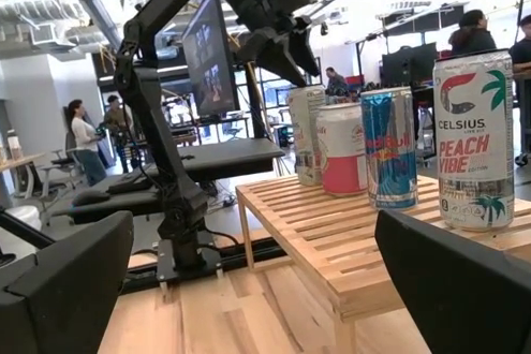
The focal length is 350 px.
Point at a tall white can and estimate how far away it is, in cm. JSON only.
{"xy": [472, 78], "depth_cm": 28.5}
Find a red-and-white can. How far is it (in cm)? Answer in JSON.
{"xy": [339, 119], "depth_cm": 44.9}
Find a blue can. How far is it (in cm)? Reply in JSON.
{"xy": [386, 103], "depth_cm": 36.9}
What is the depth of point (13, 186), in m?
3.615
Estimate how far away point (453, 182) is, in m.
0.314
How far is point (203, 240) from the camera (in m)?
0.717
